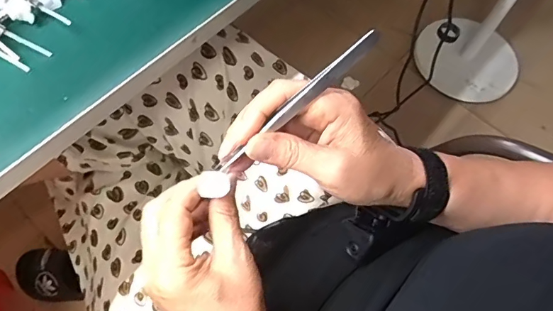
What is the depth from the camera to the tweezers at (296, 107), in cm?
27.5
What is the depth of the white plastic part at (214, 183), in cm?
28.4
